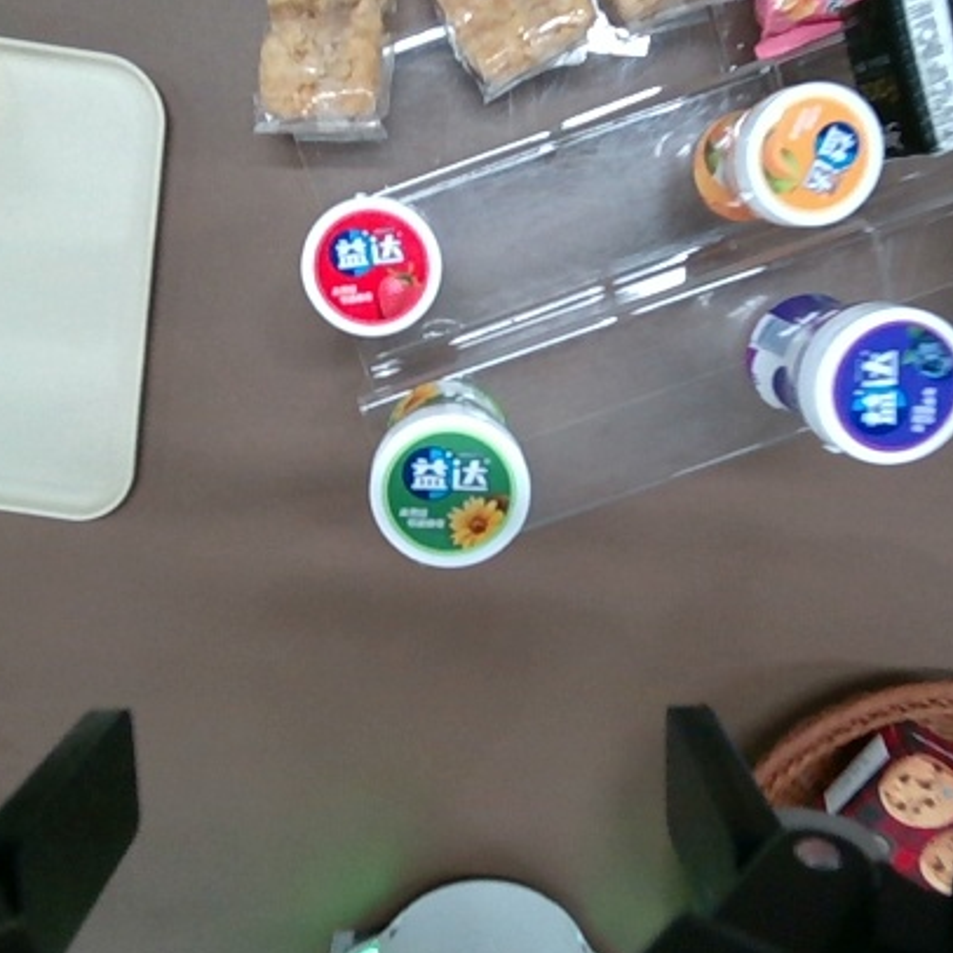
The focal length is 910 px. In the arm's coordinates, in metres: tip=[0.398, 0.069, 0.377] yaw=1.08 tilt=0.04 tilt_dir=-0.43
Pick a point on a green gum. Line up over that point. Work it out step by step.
Green gum: at (451, 496)
Going straight down, the gripper lands at: (437, 486)
Offset right in the picture ≈ 0.004 m
Offset up in the picture ≈ -0.003 m
Picture right, in the arm's axes = (cos(yaw), sin(yaw)) = (cos(1.08), sin(1.08)) = (0.471, 0.882)
Picture up, in the arm's axes = (-sin(yaw), cos(yaw)) = (-0.882, 0.471)
Move = offset right * picture right + offset up * picture up = 0.004 * (0.471, 0.882) + (-0.003) * (-0.882, 0.471) = (0.005, 0.002) m
Goal = tip + move = (0.398, 0.069) + (0.005, 0.002) = (0.403, 0.071) m
Length of the move = sqrt(0.005^2 + 0.002^2) = 0.005 m
Lined up before the move (within 0.02 m)? 0.005 < 0.02, so yes
